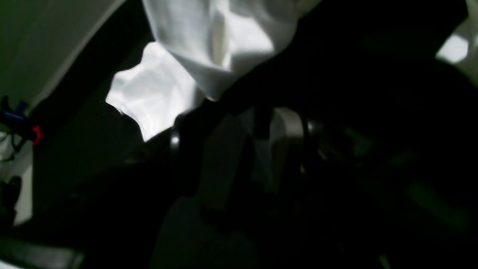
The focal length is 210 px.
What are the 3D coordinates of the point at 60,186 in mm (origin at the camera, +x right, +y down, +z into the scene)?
(-337, 99, 390)

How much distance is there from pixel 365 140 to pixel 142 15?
45.6 centimetres

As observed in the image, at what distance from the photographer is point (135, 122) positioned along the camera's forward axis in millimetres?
319

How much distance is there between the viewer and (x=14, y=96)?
1.775ft

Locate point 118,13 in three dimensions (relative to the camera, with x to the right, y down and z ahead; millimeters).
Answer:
(-267, -268, 464)

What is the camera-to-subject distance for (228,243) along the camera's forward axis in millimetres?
185

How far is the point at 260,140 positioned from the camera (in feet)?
0.597

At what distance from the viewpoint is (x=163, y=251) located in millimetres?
225

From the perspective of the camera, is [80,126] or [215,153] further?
[80,126]

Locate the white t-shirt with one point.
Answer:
[223, 40]

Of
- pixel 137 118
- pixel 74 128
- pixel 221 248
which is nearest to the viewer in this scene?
pixel 221 248

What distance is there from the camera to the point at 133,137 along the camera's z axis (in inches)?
12.35

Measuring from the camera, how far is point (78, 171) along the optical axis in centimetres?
37.3

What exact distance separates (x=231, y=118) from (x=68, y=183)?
0.362 m

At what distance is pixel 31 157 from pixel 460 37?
752 millimetres

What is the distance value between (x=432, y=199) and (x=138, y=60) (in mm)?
419

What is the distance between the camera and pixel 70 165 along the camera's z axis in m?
0.394

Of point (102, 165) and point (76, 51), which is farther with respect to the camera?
point (76, 51)
